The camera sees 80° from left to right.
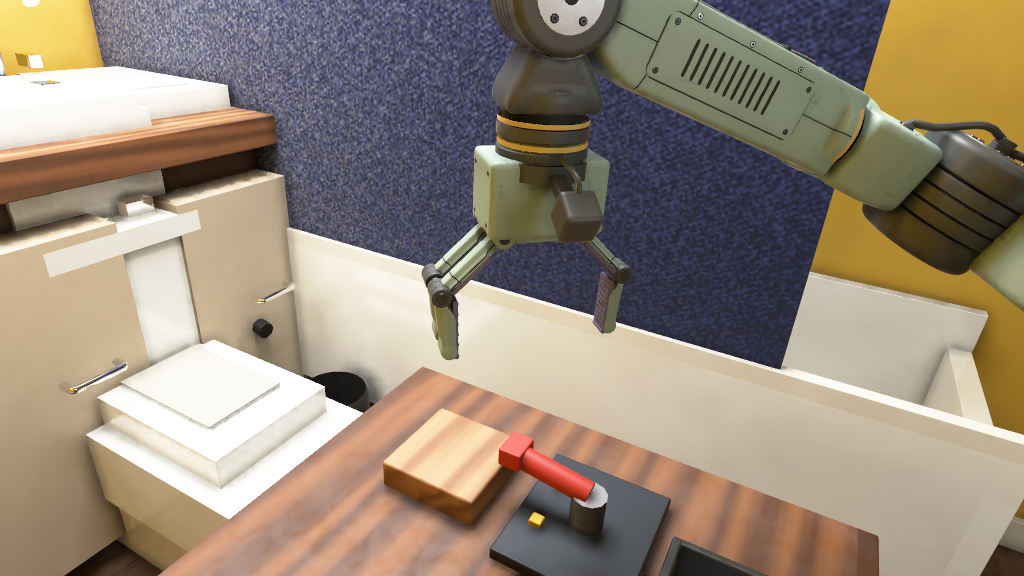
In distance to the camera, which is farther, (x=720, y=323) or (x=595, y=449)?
(x=720, y=323)

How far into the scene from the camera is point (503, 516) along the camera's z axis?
0.563m

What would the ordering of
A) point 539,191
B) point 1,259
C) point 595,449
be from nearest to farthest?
point 539,191 → point 595,449 → point 1,259

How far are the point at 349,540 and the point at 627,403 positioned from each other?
33.70 inches

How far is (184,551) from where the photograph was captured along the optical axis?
4.228 ft

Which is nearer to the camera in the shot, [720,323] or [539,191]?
[539,191]

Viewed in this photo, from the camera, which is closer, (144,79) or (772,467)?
(772,467)

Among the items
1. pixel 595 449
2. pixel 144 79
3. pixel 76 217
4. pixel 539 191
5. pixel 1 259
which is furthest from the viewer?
pixel 144 79

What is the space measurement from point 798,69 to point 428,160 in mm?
989

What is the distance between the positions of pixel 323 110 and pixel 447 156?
0.347 m

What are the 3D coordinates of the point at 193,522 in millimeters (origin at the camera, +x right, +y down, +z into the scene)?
(-610, 449, 1165)

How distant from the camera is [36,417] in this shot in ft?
3.828

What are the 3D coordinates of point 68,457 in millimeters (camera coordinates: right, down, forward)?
(-905, 346, 1242)

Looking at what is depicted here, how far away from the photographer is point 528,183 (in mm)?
396

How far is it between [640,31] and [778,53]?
10.2 centimetres

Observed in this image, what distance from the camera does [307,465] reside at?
0.607 m

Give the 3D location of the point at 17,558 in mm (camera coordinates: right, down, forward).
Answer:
(-977, 535, 1203)

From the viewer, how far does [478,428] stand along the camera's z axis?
627 mm

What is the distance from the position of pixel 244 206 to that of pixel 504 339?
2.319 ft

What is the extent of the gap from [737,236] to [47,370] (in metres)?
1.309

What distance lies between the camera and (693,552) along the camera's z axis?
0.470 meters

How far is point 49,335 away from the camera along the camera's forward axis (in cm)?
115.0

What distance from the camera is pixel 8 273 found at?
106.4cm
